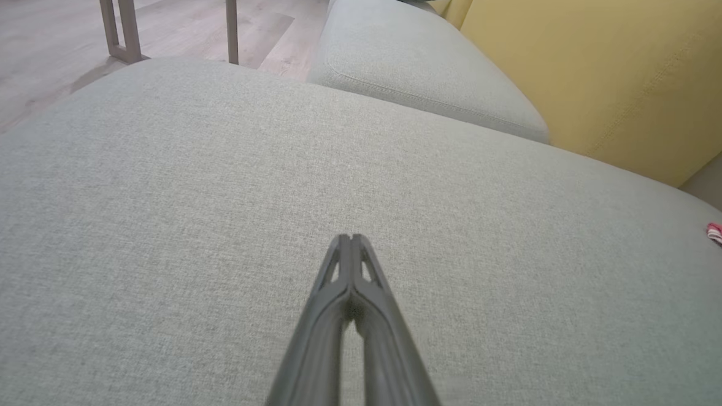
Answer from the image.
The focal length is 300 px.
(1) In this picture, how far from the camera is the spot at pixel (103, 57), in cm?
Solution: Maybe 105.8 centimeters.
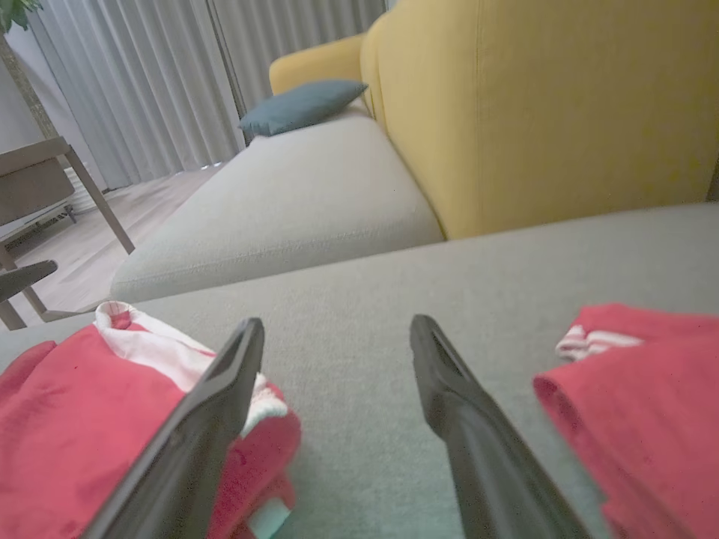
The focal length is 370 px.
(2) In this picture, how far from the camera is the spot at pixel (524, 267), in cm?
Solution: Maybe 29.4 centimeters.
